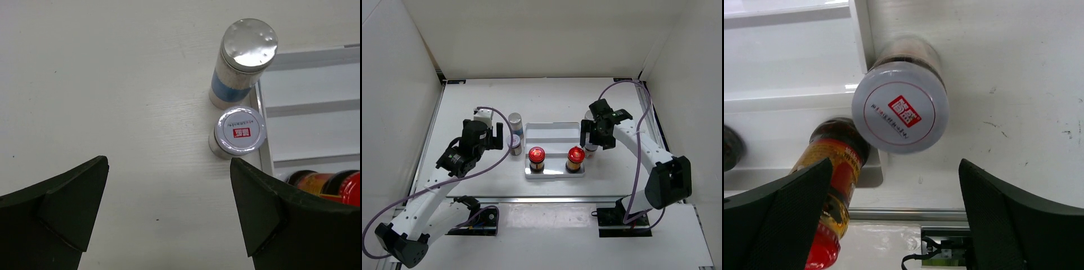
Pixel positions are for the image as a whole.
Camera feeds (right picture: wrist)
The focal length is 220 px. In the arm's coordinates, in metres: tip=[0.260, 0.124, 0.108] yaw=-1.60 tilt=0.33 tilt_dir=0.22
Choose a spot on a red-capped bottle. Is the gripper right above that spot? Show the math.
Red-capped bottle: at (833, 191)
Spot straight below the gripper: (895, 157)
Error right in the picture: about -0.047 m
Error up in the picture: about -0.030 m
Picture right, in the arm's axes = (cos(yaw), sin(yaw)) = (cos(-1.60), sin(-1.60)) = (-0.029, -1.000)
Picture up, in the arm's axes = (-sin(yaw), cos(yaw)) = (1.000, -0.029)
Move = error right * picture right + error up * picture up = -0.047 * (-0.029, -1.000) + (-0.030) * (1.000, -0.029) = (-0.029, 0.048) m
Target = tip + move = (0.260, 0.124) + (-0.029, 0.048) = (0.231, 0.172) m
Distance to move = sqrt((-0.029)^2 + 0.048^2) = 0.056 m
Lined up (within 0.02 m)? 0.056 >= 0.02, so no
